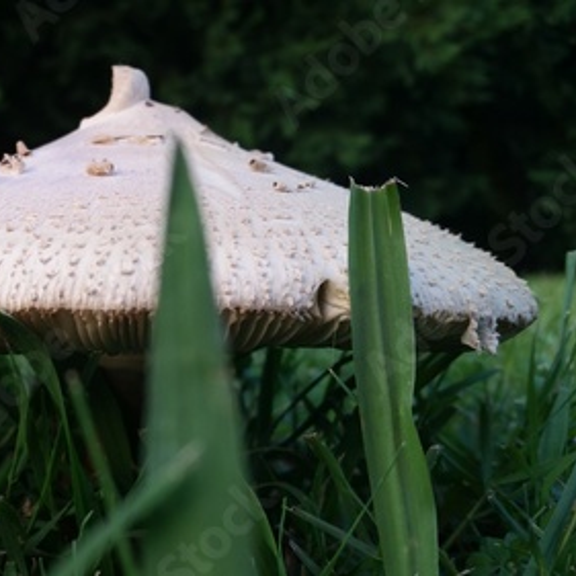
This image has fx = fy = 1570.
Find the depth of the white mushroom cap. [cm]
Answer:
29.7
Compute the norm of the vector from the white mushroom cap @ [113, 244] to the green grass blade @ [390, 382]. [cm]
Answer:
5.9
Teleop here, how wide is the green grass blade @ [390, 382] so I can set the jaws in cm?
Answer:
0.9
Estimate the distance between the camera and the green grass blade @ [390, 382]. [cm]
Answer:
27.2
